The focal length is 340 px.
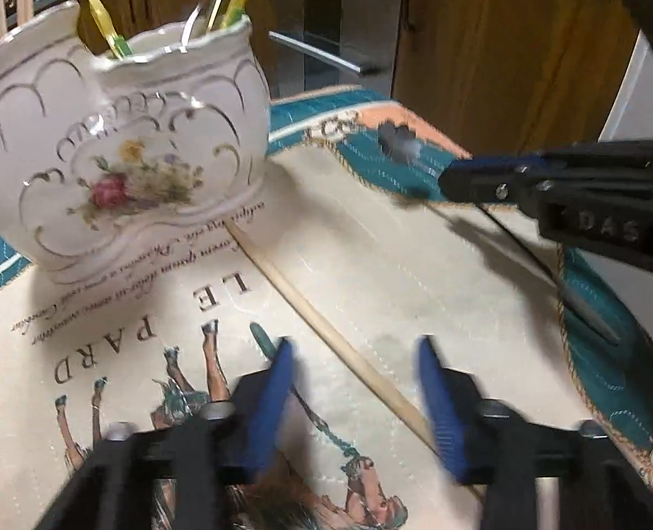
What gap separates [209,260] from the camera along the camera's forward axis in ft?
0.532

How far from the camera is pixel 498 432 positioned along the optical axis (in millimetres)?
64

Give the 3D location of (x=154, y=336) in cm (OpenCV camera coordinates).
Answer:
(-7.7, 3.1, 13.4)

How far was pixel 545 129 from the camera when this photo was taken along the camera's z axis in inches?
14.35

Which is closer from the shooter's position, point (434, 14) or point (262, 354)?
point (262, 354)

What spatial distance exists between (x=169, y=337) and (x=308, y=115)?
0.193 metres

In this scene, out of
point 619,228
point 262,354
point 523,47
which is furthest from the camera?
point 523,47

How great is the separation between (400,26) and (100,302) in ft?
2.049

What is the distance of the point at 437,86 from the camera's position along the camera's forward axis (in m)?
0.503

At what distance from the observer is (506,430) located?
0.063 metres

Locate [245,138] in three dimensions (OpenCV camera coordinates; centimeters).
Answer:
(-3.9, -6.0, 15.0)

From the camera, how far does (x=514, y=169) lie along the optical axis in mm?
122

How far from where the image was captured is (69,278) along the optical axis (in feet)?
0.487

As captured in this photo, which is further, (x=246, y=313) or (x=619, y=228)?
(x=246, y=313)

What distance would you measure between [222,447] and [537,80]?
498 mm

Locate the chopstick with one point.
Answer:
(324,327)

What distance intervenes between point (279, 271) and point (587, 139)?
415 mm

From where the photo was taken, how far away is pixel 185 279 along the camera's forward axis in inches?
6.06
